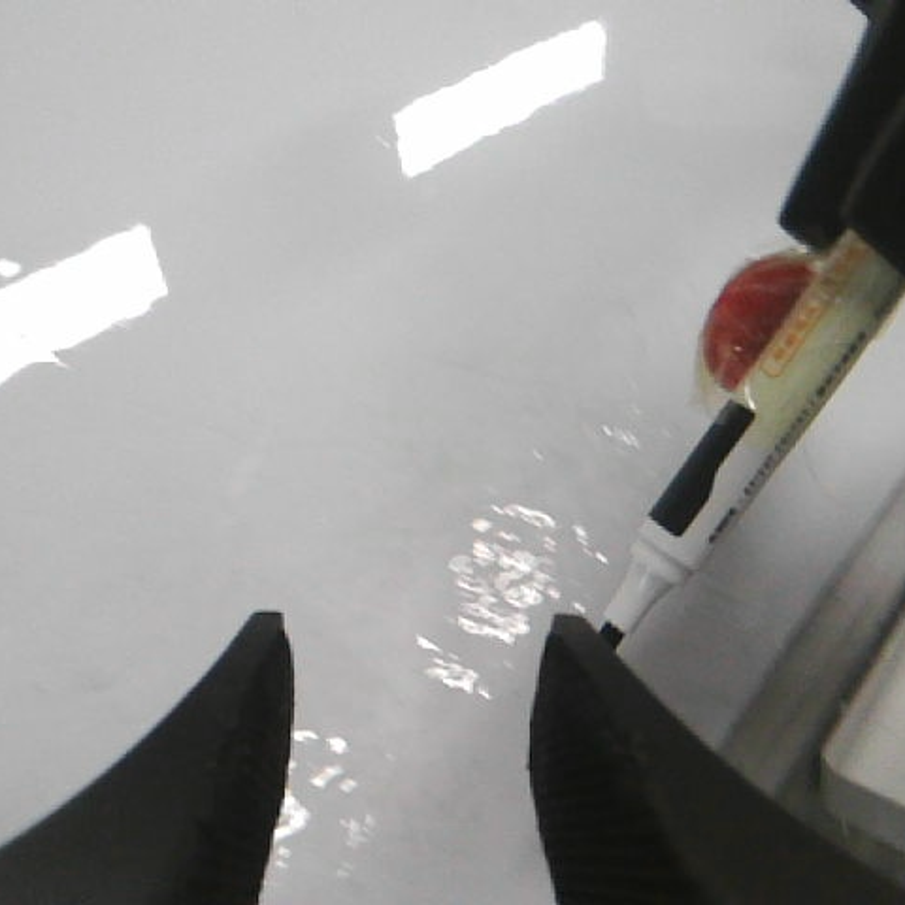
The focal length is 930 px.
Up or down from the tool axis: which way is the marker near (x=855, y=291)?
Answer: Up
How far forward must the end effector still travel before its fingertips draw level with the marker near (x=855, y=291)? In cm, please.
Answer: ~6.9 centimetres
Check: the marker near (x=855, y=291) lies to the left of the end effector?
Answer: No
